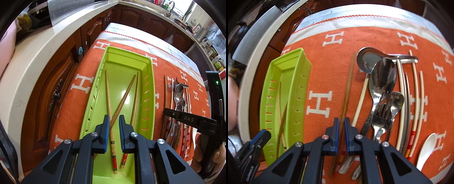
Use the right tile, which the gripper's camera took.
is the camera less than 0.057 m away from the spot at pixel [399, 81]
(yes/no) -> no
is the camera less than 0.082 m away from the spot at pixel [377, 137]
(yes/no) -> no
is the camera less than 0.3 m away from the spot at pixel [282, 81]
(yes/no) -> yes
